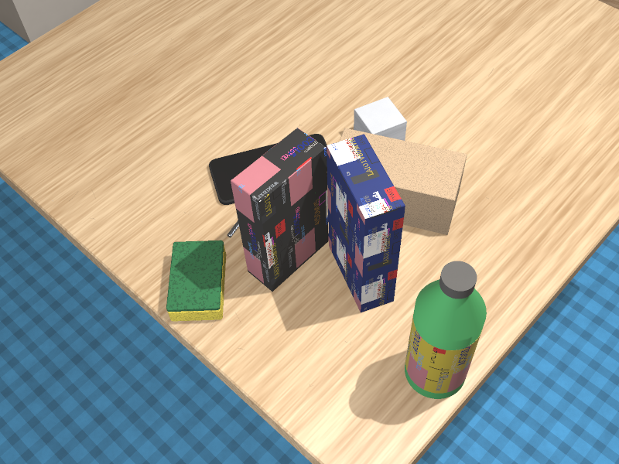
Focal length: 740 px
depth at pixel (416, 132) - 38.2 inches.
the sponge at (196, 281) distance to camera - 32.1 inches.
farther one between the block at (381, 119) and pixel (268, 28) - Pixel (268, 28).
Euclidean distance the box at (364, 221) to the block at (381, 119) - 10.8 inches.
